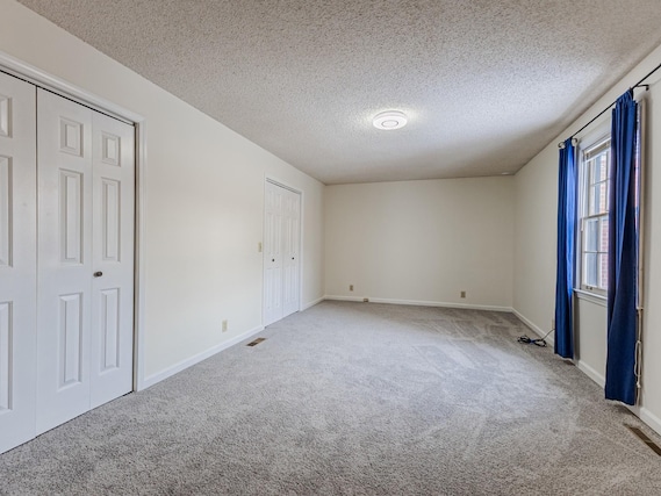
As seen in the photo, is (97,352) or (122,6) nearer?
(122,6)

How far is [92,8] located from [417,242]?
5938 mm

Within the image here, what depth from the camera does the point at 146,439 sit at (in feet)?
6.48

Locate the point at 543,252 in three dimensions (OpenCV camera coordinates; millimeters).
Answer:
(2796, 63, 4536)

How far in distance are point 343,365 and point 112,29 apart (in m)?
3.22

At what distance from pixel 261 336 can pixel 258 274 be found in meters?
0.82

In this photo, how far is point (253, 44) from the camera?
2195 millimetres

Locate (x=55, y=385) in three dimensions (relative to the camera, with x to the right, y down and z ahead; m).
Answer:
(-1.76, 0.88, 2.06)

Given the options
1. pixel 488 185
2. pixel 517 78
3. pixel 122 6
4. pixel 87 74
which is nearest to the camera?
pixel 122 6

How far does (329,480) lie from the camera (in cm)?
169

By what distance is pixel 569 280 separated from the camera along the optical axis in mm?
3569

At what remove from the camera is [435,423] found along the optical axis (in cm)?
228

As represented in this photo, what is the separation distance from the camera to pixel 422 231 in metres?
6.72

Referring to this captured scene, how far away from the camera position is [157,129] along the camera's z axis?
2787 millimetres

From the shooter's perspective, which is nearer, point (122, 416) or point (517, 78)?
point (122, 416)

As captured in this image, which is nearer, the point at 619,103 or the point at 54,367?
the point at 54,367

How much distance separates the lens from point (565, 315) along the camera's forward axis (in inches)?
139

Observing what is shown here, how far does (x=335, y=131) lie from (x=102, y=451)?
11.6 feet

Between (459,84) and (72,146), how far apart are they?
2896mm

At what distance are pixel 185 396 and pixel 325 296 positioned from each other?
4.88 m

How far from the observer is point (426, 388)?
285 centimetres

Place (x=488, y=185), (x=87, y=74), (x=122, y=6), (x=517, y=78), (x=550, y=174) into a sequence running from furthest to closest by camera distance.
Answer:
(x=488, y=185) > (x=550, y=174) > (x=517, y=78) > (x=87, y=74) > (x=122, y=6)

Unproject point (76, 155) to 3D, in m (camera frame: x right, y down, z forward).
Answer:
(-1.70, -0.62, 2.16)
